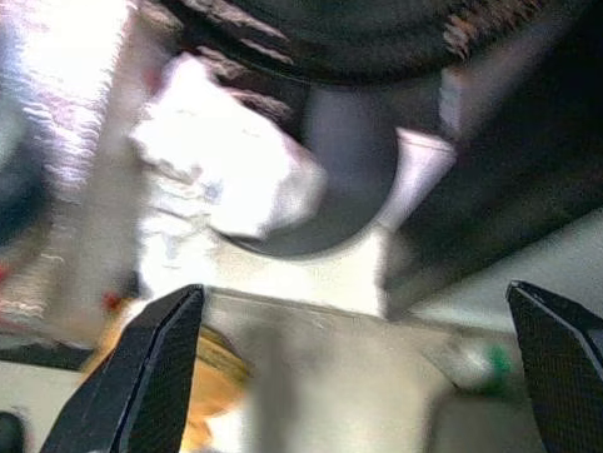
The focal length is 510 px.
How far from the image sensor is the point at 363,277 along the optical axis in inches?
27.15

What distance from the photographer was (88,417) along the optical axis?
7.1 centimetres

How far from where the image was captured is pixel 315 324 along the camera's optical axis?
0.700 m

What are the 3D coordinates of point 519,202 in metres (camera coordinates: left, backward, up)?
(-0.160, -0.371, 0.018)

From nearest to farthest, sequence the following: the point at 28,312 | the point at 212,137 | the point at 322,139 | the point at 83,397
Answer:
the point at 83,397 < the point at 28,312 < the point at 212,137 < the point at 322,139

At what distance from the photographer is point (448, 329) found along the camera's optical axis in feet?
2.184

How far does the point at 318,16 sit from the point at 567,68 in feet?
0.578

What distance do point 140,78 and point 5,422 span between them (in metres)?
0.441

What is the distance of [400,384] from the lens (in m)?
0.692

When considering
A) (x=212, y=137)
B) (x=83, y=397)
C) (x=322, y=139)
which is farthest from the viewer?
(x=322, y=139)

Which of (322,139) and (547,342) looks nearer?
(547,342)

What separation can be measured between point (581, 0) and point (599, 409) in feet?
1.079

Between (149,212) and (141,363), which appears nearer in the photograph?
(141,363)

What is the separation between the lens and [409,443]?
670 millimetres

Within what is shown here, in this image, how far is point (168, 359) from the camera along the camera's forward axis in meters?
0.086

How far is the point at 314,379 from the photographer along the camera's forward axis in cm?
68.0

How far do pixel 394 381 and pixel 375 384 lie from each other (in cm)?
2.7

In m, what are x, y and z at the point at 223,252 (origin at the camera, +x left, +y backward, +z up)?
(0.104, -0.667, -0.035)

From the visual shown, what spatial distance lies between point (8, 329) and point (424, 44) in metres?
0.442

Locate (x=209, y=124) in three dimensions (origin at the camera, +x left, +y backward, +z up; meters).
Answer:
(0.105, -0.578, 0.116)

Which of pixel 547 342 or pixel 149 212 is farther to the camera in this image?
pixel 149 212

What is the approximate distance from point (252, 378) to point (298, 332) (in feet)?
0.287

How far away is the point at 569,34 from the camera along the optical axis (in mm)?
331
